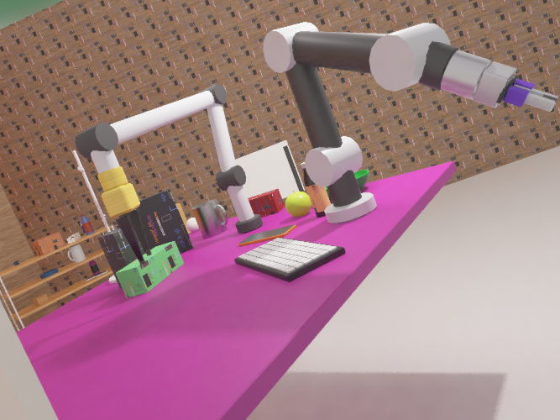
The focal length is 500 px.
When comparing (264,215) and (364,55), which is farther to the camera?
(264,215)

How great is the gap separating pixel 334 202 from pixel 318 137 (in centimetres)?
16.3

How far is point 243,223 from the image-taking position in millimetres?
1501

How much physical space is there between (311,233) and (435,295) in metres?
1.257

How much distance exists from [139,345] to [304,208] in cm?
67.8

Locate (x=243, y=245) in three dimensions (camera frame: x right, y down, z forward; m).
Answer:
(-0.098, 0.097, 1.346)

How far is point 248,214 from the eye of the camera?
151.4cm

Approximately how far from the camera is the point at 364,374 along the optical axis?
183.6 centimetres

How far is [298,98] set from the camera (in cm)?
116.7

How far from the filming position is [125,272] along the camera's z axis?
1.235 m

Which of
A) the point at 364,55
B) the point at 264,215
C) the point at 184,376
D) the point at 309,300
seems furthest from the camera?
the point at 264,215

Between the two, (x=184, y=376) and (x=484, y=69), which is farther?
(x=484, y=69)

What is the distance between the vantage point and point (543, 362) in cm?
155.3

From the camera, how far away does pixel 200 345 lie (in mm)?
766

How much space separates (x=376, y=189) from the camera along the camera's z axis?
1.427 m

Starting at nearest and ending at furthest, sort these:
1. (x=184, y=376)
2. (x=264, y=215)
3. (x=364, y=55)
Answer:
1. (x=184, y=376)
2. (x=364, y=55)
3. (x=264, y=215)

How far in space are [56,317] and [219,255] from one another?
48.0 centimetres

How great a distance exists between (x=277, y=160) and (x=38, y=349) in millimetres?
2055

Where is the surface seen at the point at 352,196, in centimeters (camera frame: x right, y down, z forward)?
(17.2, -3.1, 119.4)

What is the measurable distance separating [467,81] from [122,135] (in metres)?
0.740

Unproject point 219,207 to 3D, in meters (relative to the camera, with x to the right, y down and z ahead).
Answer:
(-0.202, -0.010, 1.645)

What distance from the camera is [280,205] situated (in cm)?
166.8
